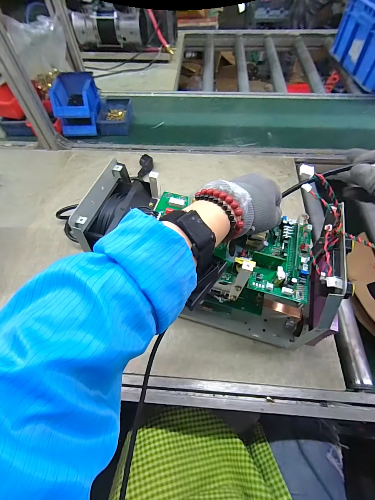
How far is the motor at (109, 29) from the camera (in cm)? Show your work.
Endpoints: (74, 31), (147, 28)
Actual size ≈ 31.1 cm
Size in the image = √((147 − 74)² + (31 − 28)²) = 73 px
Focal length ≈ 240 px
Distance = focal length × actual size ÷ size in the image = 240 × 31.1 ÷ 73 = 102.2 cm
